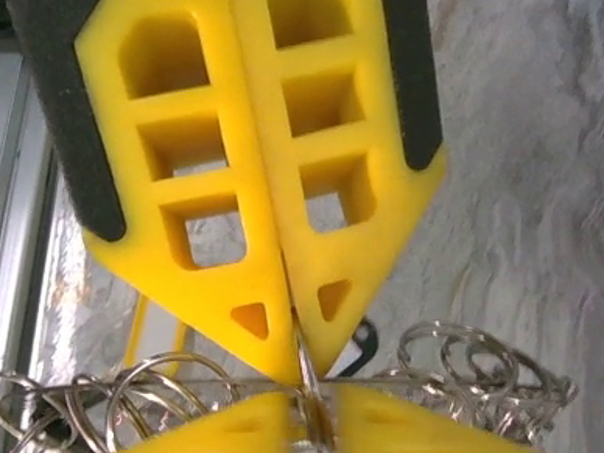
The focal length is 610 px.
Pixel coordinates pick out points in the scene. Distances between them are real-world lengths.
Operator: Judging from the image, how far is point [224, 98] from point [184, 181]? Tell me briefly.
Robot: As the crow flies, point [224, 98] to point [184, 181] is 13 mm.
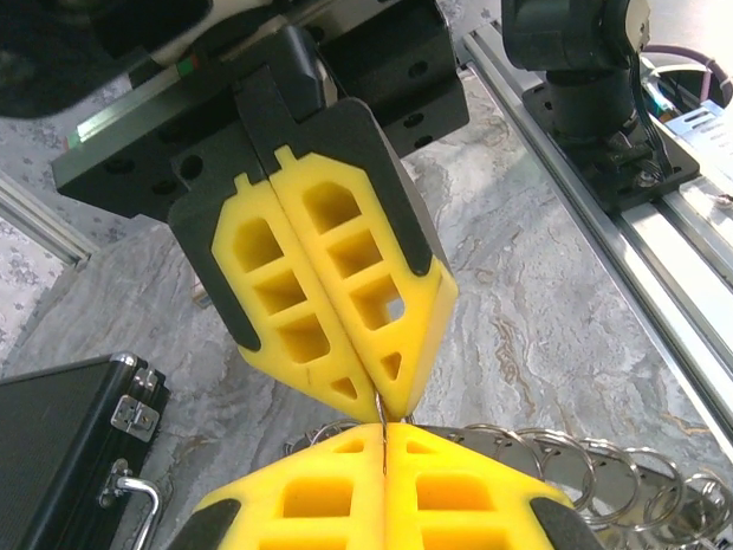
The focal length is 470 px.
Operator: Judging from the image, how far is point [77, 529] from point [618, 83]? Tell me briefly.
Robot: As the crow flies, point [77, 529] to point [618, 83] is 516 mm.
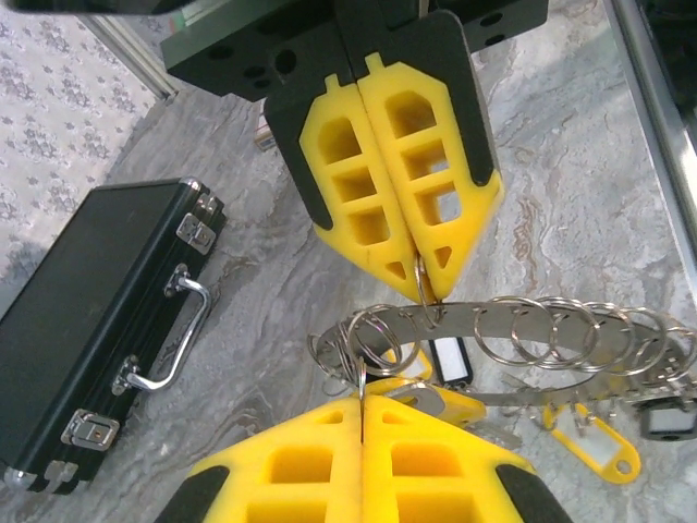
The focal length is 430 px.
Operator: Judging from the image, how far is point [293, 150] from point [64, 355]? Tell me briefly.
Robot: As the crow flies, point [293, 150] to point [64, 355] is 361 mm.
